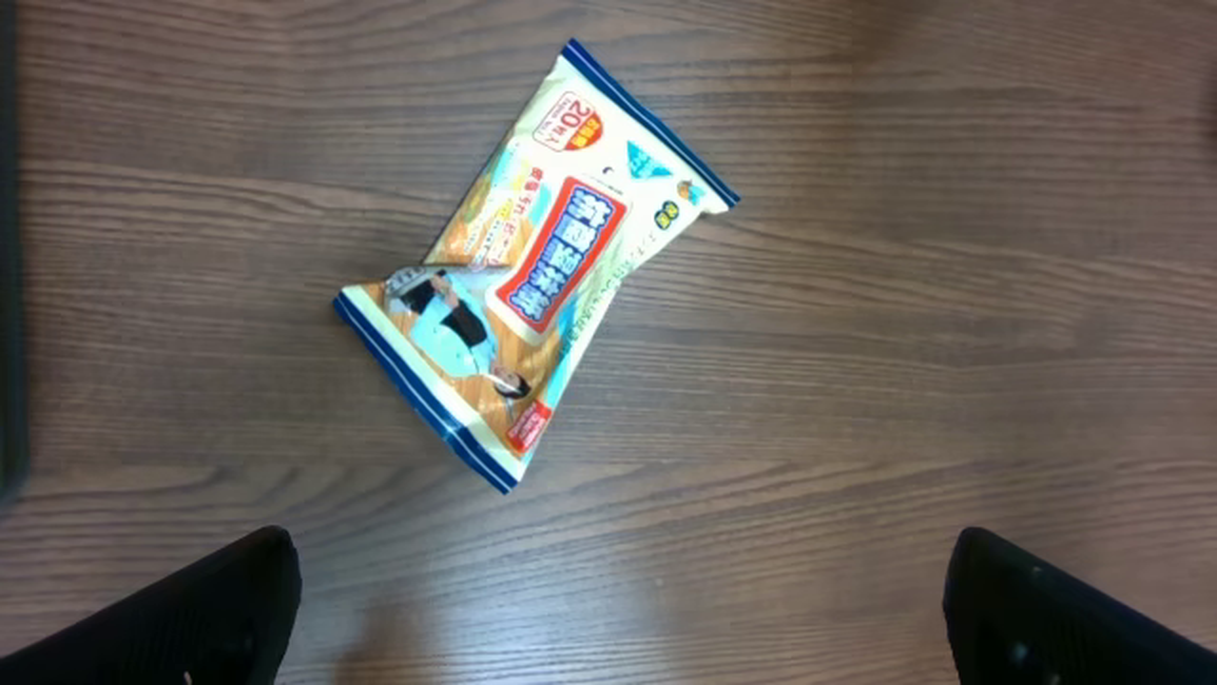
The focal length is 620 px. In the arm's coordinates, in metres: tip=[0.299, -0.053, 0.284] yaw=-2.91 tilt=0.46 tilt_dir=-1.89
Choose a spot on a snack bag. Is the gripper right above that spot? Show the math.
Snack bag: pixel (476, 324)
Spot straight below the gripper: (494, 378)
Error right in the image ~ -0.009 m
Error up in the image ~ 0.029 m
Image right, in the arm's axes = (cos(yaw), sin(yaw)) = (cos(-2.91), sin(-2.91)) = (-0.973, -0.230)
Image up, in the arm's axes = (-sin(yaw), cos(yaw)) = (0.230, -0.973)
Move = error right * image right + error up * image up = -0.009 * (-0.973, -0.230) + 0.029 * (0.230, -0.973) = (0.015, -0.026) m
Goal = tip + move = (0.299, -0.053) + (0.015, -0.026) = (0.314, -0.079) m
Distance to move = sqrt(0.015**2 + (-0.026)**2) = 0.030 m
Lined up (within 0.02 m)? 0.030 >= 0.02, so no
